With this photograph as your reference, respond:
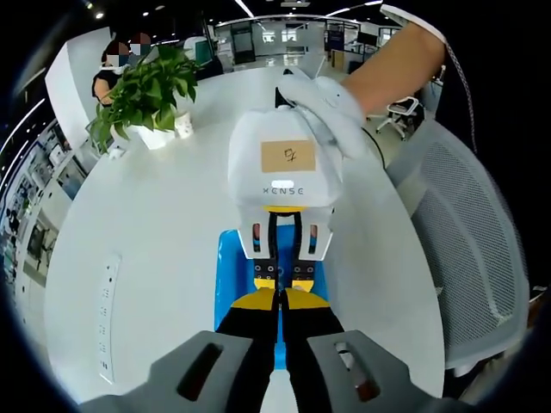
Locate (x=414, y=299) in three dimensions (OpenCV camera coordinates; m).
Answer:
(0.200, 0.137, 0.186)

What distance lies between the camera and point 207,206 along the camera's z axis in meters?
0.32

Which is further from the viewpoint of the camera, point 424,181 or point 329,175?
point 424,181

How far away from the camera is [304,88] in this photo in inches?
3.02

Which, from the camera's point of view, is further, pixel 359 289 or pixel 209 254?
pixel 209 254

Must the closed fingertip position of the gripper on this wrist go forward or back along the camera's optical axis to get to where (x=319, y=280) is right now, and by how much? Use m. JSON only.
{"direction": "forward", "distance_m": 0.068}

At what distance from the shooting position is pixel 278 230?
224mm

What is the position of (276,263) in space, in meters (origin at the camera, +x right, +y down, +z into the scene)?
(-0.002, 0.053, 0.166)

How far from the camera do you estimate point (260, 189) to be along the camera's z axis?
0.09 meters

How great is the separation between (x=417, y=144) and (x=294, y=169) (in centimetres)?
35.1

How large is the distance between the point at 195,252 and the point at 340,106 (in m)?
0.28

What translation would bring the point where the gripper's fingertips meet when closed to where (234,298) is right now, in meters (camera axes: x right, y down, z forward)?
(-0.062, 0.062, 0.096)

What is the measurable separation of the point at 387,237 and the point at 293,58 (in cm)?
599.7

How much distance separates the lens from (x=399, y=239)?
249 mm

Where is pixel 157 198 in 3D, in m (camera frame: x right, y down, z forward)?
(-0.274, -0.020, 0.346)

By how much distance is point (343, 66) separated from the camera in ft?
11.10

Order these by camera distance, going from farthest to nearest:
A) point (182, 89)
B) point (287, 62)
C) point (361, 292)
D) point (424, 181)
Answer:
point (287, 62) → point (182, 89) → point (424, 181) → point (361, 292)

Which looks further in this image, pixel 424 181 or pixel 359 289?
pixel 424 181

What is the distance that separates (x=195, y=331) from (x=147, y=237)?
8.04 inches

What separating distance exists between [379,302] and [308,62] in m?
1.37

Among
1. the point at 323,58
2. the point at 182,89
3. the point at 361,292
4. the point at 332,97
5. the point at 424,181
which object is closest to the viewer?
the point at 332,97

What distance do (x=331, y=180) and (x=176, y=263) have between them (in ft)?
0.91

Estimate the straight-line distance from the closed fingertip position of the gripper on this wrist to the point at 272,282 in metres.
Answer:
0.05

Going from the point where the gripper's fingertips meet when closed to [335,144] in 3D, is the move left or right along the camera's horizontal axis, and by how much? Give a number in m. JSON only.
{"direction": "right", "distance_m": 0.028}

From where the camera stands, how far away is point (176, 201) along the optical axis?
0.33m

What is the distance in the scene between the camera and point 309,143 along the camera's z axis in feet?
0.27

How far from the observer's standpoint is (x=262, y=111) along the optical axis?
9.5 cm
